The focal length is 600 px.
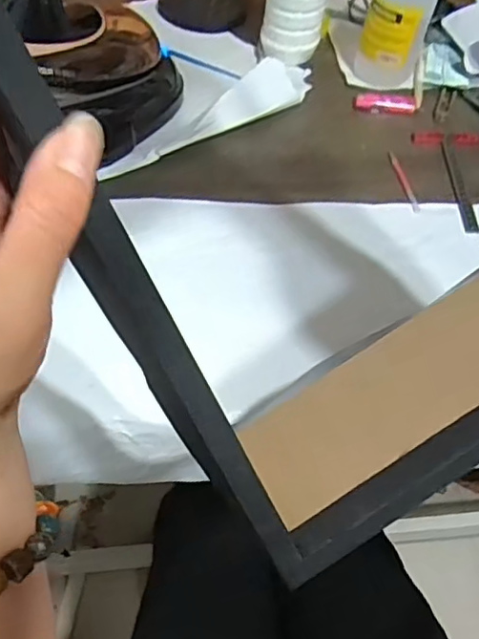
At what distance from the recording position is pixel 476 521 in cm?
115.0

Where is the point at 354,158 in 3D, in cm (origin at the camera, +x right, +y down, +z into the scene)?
(13.5, -18.9, 78.0)

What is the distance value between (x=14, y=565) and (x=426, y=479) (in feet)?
0.630

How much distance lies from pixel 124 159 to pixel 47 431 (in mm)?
360

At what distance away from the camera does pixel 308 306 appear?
0.619 m

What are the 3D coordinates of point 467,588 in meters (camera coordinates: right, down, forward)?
(0.426, 0.508, 1.115)

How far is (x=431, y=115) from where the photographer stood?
84.7 centimetres

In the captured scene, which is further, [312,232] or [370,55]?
[370,55]

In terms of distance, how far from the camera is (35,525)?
0.264 metres

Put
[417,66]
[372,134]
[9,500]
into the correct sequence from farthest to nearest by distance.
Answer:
[417,66] > [372,134] > [9,500]

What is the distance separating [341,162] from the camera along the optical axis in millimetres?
772

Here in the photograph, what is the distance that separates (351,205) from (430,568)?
748 millimetres

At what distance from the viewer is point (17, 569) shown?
236 millimetres

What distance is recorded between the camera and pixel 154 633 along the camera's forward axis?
0.592m

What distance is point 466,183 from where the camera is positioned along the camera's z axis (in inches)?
30.00

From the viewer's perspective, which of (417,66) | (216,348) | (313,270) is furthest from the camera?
(417,66)

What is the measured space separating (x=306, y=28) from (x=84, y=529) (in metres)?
0.914

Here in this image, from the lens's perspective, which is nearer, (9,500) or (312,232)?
(9,500)

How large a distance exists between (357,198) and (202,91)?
0.815 feet

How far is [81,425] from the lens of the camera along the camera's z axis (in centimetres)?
52.3

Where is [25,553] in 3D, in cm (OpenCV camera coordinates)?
(-9.3, 10.1, 24.1)

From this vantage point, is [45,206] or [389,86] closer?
[45,206]

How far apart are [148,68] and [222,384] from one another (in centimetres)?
41.5
